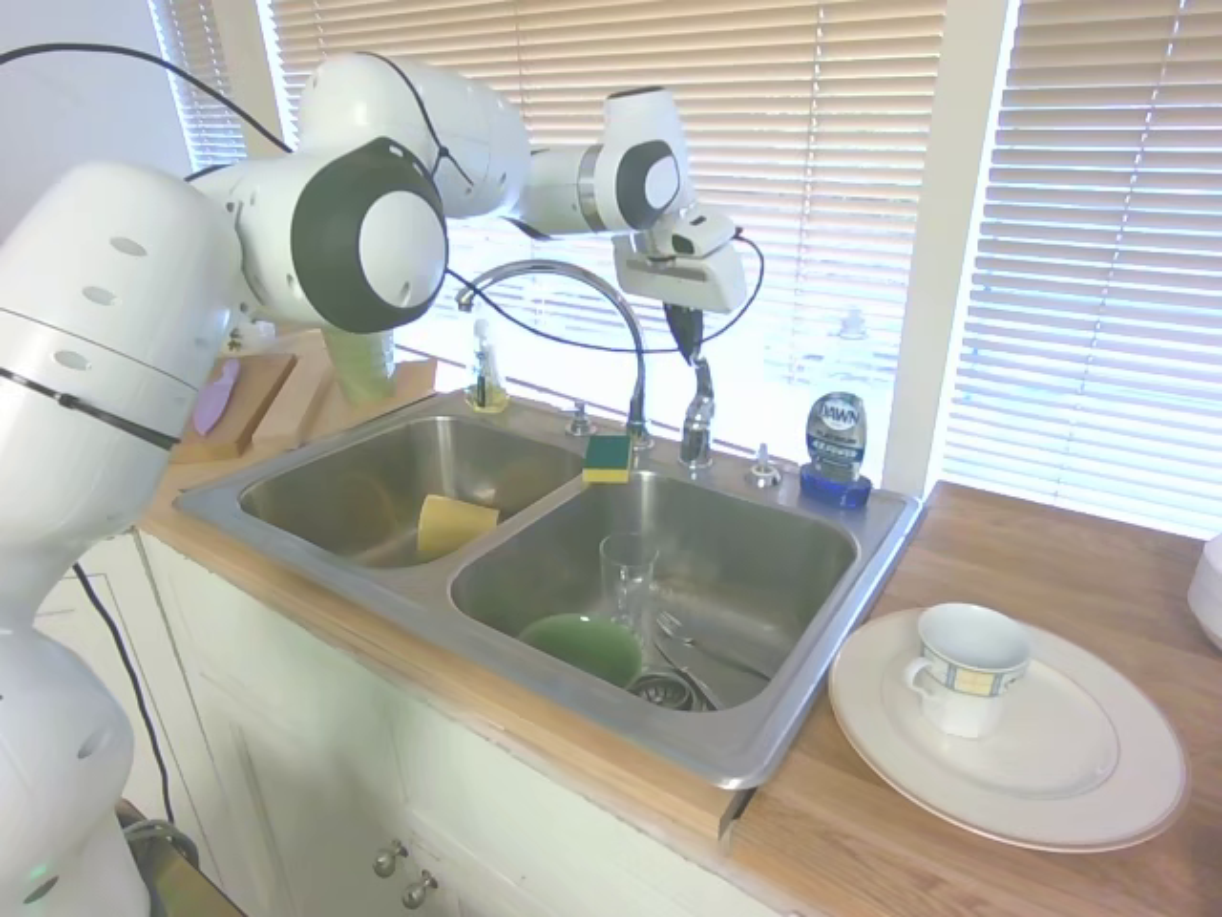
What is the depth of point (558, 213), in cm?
79.4
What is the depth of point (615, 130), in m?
0.772
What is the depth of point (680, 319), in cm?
96.2
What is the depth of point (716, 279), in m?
0.849
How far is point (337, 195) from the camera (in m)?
0.419
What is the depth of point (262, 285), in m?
0.455
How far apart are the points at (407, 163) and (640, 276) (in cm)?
51.9
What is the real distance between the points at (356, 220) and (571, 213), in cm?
39.9
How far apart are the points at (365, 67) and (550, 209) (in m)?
0.323
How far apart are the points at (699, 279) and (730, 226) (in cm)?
6.9
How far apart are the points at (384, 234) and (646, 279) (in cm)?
56.4
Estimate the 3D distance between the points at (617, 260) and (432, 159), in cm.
48.0
